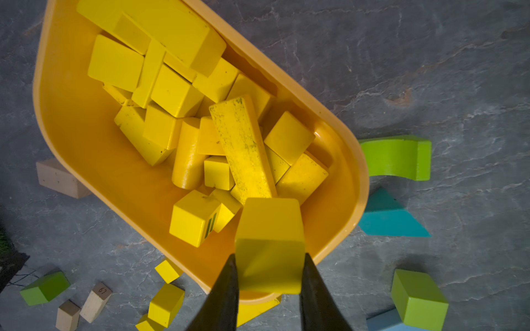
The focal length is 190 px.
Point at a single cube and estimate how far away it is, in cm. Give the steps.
Pixel: (269, 226)
Opposite edges: (235, 245), (304, 246)
Size in the image = √((304 − 235)² + (246 − 245)²) = 69 px
Physical size ≈ 3.1 cm
Depth = focal length × physical size ÷ size in the image = 190 × 3.1 ÷ 69 = 8.5 cm
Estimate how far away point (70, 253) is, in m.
0.296
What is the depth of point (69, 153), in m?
0.157
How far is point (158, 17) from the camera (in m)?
0.116
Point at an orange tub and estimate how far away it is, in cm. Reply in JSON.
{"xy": [71, 128], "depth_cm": 16.2}
